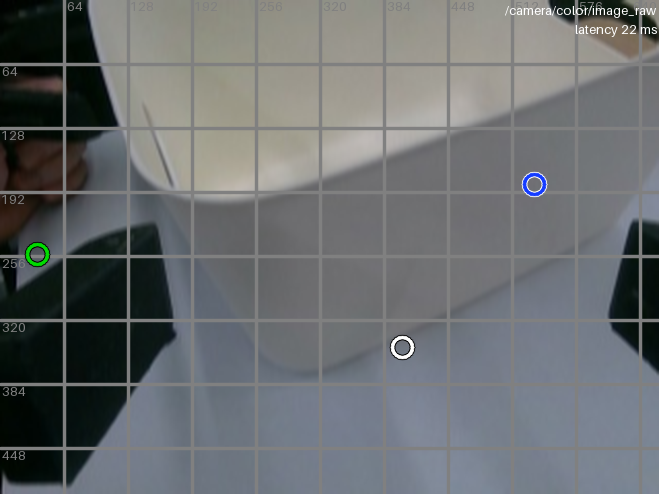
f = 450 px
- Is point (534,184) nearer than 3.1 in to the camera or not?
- No
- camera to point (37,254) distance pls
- 12.6 in
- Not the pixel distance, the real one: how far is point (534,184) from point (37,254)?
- 12.5 in
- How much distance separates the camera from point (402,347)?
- 9.6 in
